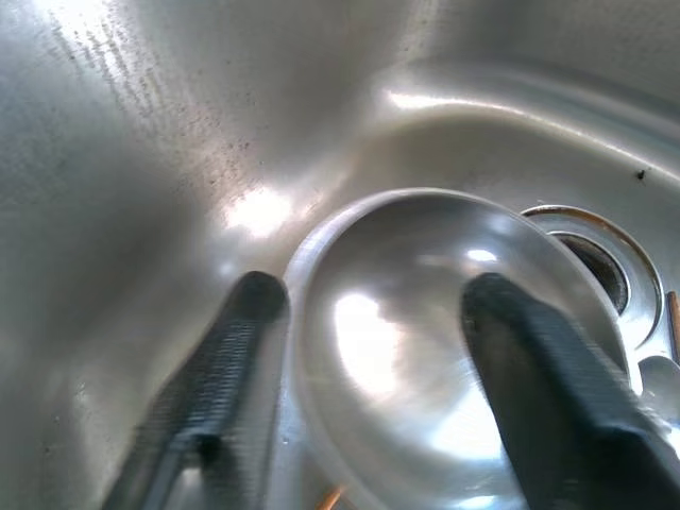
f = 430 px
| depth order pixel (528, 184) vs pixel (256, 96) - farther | pixel (528, 184) |
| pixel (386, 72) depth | 28.4 cm |
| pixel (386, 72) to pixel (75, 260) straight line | 21.3 cm |
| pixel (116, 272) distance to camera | 20.3 cm |
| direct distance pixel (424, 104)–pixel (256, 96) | 13.9 cm |
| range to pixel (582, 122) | 30.7 cm |
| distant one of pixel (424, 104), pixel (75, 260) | pixel (424, 104) |
